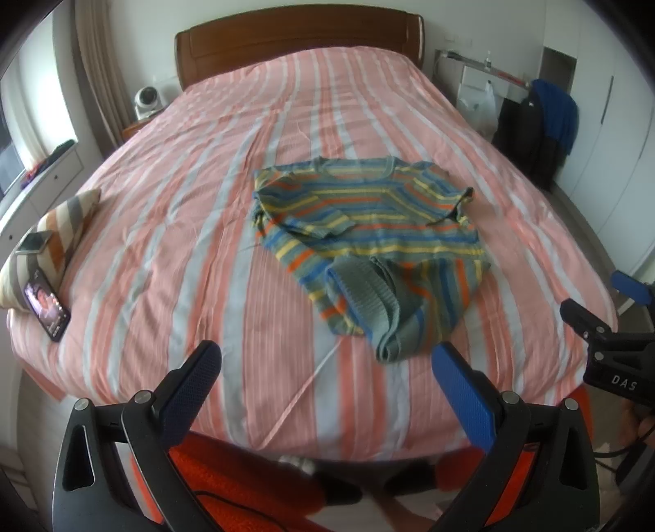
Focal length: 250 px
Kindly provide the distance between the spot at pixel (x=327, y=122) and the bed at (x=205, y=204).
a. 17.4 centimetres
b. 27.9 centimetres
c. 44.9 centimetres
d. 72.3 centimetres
c
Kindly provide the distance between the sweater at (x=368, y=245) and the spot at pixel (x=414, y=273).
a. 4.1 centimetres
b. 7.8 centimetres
b
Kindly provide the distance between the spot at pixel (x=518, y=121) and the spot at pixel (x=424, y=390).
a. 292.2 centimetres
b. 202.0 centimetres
b
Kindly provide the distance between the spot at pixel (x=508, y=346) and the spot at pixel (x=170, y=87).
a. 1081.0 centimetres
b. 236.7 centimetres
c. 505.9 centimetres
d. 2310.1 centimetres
b
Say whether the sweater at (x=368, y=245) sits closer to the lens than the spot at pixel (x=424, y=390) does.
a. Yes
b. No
b
